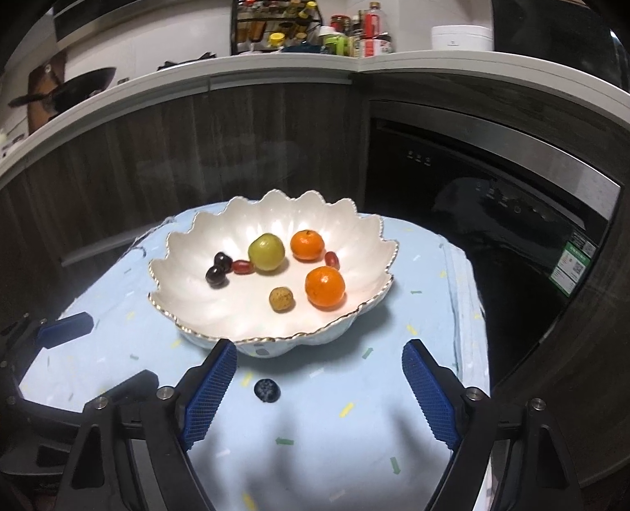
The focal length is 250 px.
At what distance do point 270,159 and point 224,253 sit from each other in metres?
0.375

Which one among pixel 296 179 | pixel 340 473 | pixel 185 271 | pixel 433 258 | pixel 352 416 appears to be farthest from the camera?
pixel 296 179

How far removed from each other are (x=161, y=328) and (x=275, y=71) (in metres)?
0.578

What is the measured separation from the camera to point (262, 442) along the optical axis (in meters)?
0.159

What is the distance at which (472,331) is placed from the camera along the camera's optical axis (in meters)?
0.233

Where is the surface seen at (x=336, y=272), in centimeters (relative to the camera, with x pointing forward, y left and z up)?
(26.3, -2.2, -1.7)

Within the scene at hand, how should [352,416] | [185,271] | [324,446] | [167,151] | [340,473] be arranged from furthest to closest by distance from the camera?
[167,151]
[185,271]
[352,416]
[324,446]
[340,473]

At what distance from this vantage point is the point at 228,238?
1.202 feet

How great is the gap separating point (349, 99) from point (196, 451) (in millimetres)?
751

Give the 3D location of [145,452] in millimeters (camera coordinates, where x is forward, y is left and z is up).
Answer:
(131, 151, -169)

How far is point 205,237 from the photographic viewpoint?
1.130 ft

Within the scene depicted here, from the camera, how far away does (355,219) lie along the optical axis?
1.117 ft

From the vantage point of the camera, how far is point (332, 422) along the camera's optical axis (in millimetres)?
173

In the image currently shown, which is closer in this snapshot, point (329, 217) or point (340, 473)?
point (340, 473)

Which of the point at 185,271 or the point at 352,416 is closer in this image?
the point at 352,416

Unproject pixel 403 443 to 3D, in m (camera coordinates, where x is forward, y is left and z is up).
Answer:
(0.150, -0.071, -0.148)

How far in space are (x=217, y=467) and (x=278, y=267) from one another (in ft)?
0.823

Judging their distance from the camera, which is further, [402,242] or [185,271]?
[402,242]

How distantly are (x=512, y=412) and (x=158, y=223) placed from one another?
0.738 m

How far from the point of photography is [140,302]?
284 mm

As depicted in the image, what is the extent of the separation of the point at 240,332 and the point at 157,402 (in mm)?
188

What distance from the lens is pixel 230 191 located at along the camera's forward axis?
0.622m

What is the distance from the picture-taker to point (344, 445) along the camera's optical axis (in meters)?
0.156
